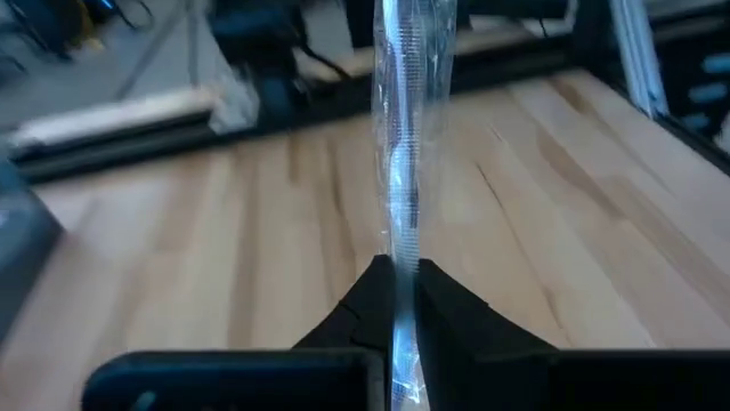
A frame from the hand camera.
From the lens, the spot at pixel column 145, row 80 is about 280.9 cm away.
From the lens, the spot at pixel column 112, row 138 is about 45.9 cm away.
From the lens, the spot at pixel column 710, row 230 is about 26.2 cm away.
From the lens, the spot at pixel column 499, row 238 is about 28.5 cm away.
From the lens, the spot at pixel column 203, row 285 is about 29.4 cm away.
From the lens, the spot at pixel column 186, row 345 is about 26.0 cm away.
